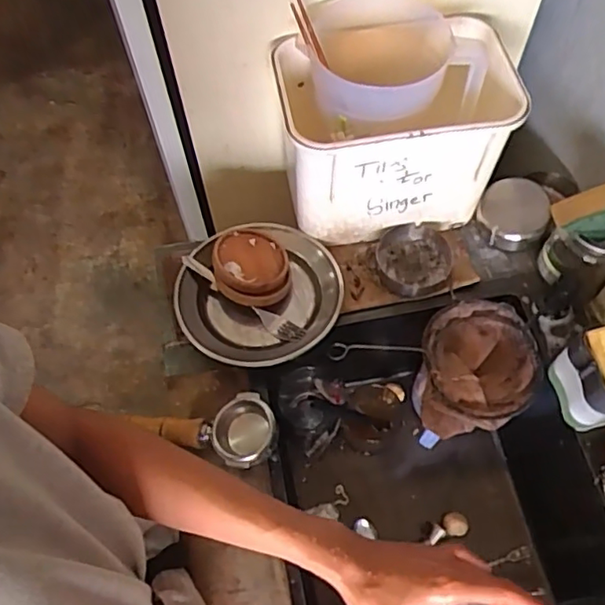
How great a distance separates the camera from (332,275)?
2.319 ft

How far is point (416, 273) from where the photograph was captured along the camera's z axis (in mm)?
800

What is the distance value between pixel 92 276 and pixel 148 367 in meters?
0.44

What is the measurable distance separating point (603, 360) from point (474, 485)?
59.1 centimetres

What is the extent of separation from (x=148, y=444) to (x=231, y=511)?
0.303 ft

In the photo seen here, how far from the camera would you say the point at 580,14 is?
76.3 cm

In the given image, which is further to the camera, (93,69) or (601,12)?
(93,69)

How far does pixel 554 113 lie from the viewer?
842 mm

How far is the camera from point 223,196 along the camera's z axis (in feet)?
3.19

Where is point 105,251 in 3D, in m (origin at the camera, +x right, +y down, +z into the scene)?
(-0.687, -0.179, 2.029)

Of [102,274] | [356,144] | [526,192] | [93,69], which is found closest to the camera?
[356,144]

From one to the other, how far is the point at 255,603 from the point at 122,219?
170.2cm

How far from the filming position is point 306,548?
1.606 ft

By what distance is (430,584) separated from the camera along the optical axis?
0.47 metres

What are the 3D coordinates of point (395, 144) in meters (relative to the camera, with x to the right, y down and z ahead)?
(0.104, -0.176, 0.658)

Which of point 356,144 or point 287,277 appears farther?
point 287,277

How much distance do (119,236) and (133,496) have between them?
1672mm

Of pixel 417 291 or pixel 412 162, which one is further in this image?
pixel 417 291

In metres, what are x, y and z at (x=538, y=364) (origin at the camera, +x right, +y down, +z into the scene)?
(0.289, 0.077, 0.719)

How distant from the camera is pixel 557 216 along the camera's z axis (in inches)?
27.55

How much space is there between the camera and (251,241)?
0.78m

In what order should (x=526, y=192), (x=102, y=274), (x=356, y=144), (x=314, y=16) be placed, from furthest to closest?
(x=102, y=274), (x=526, y=192), (x=314, y=16), (x=356, y=144)
